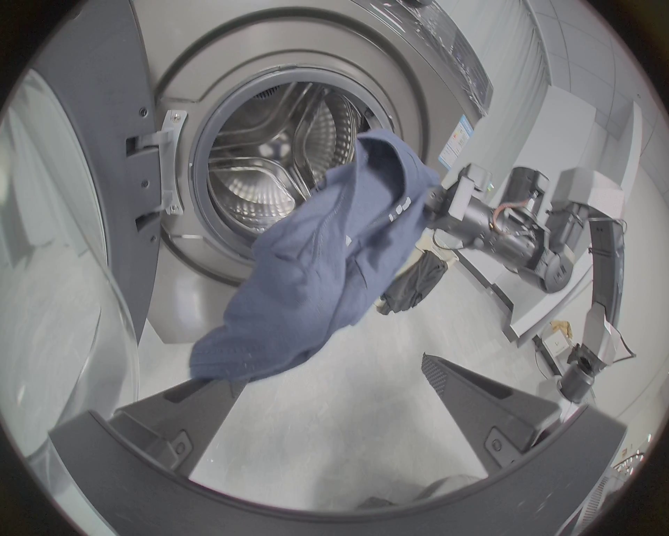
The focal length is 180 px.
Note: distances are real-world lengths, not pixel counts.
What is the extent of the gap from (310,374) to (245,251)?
41.2cm

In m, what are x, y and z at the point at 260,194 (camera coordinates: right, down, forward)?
(-0.218, -0.219, 0.500)

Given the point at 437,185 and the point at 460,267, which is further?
the point at 460,267

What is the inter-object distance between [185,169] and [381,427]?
736 mm

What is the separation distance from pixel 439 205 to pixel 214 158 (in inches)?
20.45

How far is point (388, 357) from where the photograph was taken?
643mm

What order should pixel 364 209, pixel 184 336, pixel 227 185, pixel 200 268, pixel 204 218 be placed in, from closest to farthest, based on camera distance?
pixel 364 209 < pixel 204 218 < pixel 200 268 < pixel 184 336 < pixel 227 185

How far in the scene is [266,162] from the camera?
44.6 cm

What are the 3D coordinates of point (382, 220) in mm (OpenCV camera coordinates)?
(47, -44, 165)

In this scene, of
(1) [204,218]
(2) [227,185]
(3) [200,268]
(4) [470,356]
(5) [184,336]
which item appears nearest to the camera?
(1) [204,218]

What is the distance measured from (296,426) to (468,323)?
4.213 feet

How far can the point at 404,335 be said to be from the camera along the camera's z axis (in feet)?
2.521

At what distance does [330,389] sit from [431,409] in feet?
1.370

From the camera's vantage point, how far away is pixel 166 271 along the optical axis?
22.6 cm

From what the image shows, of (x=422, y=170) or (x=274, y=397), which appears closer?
(x=422, y=170)

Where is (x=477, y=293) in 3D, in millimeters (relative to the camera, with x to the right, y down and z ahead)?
(1511, 282, 1564)

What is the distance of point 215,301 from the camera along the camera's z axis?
0.321 metres

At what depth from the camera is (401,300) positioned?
0.714m

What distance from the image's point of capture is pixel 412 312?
3.000ft

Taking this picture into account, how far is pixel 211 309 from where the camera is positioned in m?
0.332

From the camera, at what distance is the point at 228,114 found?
142mm

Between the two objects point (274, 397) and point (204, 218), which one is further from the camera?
point (274, 397)

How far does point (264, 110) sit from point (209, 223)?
340 mm
